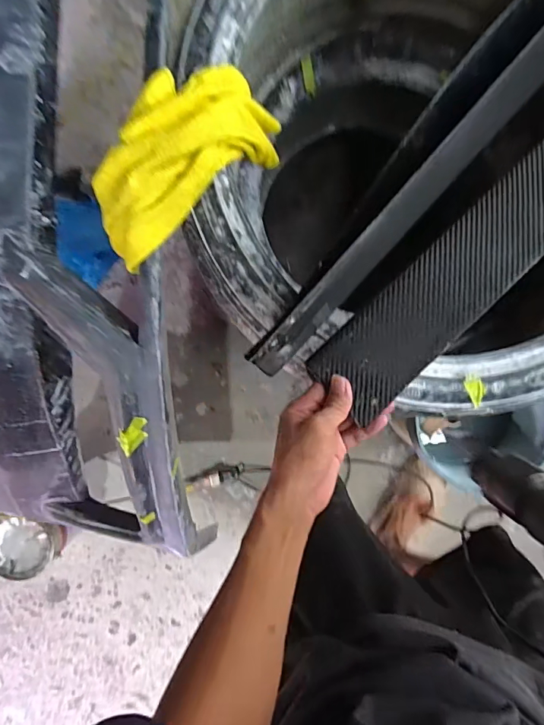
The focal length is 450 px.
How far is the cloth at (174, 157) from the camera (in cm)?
48.0
